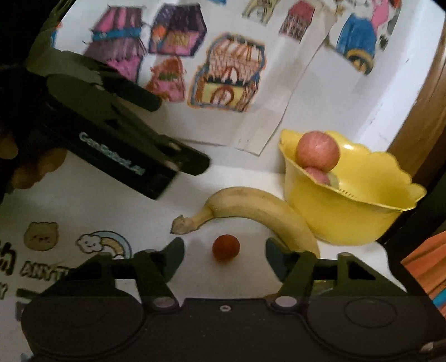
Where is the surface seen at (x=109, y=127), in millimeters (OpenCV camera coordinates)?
(-59, -33, 91)

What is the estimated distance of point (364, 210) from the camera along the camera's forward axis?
0.164 meters

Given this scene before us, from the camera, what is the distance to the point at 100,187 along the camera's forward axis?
0.642 ft

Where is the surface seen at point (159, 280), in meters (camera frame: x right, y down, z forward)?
(-0.024, 0.032, 0.068)

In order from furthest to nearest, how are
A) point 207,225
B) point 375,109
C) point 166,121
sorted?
point 375,109, point 166,121, point 207,225

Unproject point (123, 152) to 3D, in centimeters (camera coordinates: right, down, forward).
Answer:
(-5.3, -2.1, 9.9)

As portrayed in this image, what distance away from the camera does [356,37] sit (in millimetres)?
211

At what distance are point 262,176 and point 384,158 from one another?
201 mm

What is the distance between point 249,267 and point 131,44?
0.274 metres

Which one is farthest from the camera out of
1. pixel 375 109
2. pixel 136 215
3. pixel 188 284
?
pixel 375 109

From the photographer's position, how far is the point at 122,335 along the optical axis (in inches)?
1.49

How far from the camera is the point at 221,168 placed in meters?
0.300

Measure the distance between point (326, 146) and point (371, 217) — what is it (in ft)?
0.419

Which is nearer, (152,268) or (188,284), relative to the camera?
(152,268)

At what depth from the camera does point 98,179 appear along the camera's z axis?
0.203 m

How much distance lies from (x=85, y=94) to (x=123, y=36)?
0.141 m

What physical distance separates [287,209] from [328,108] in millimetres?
214

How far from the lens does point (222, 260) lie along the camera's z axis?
0.193m

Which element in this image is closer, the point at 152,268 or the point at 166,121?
the point at 152,268

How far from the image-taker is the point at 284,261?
0.101m

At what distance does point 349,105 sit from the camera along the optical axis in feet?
1.011

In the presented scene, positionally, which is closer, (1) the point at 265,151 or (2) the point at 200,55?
(2) the point at 200,55

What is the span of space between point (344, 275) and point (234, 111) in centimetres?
25.4
